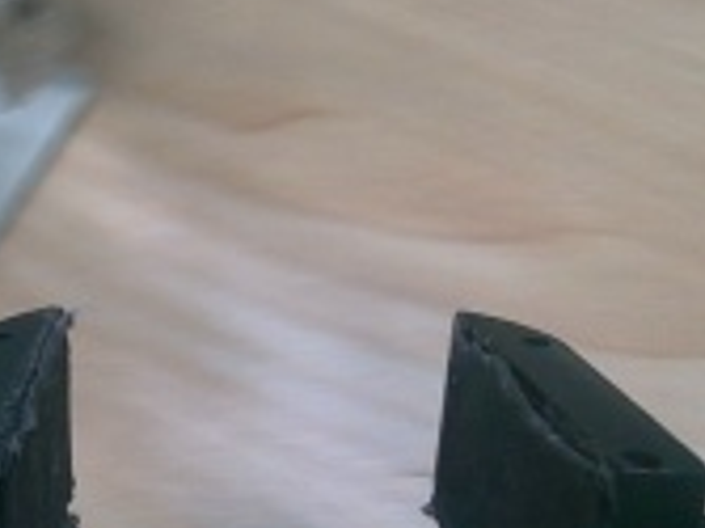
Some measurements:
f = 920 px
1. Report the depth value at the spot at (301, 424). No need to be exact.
14 centimeters
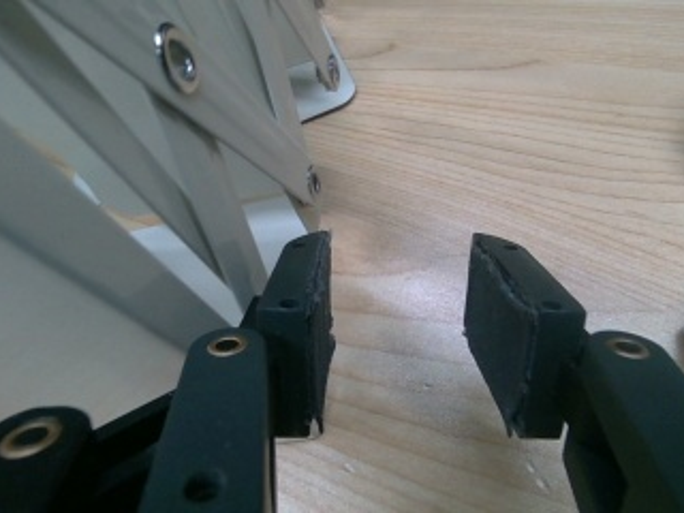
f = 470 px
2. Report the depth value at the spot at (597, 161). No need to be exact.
15 centimeters
